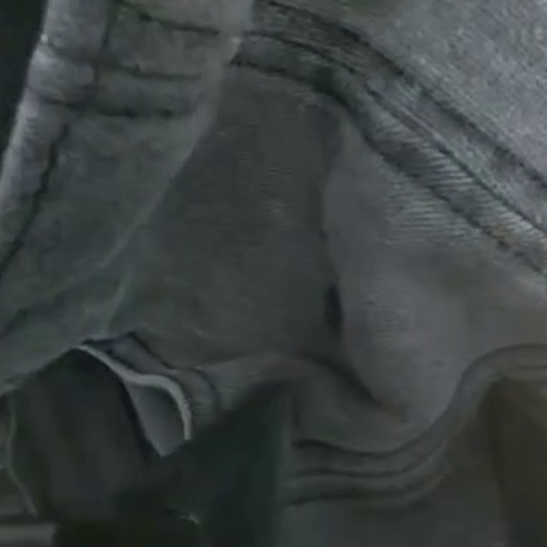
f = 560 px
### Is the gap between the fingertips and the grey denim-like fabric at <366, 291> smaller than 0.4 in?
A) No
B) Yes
A) No

